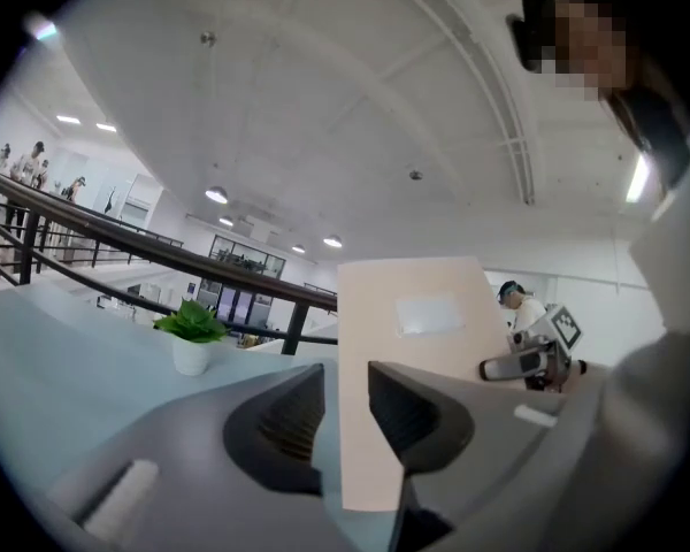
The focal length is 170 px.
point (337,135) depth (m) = 2.2
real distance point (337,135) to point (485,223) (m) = 2.9
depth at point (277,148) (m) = 2.6
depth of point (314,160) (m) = 2.8
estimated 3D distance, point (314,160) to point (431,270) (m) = 3.3
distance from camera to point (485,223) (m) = 2.6
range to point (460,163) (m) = 2.1
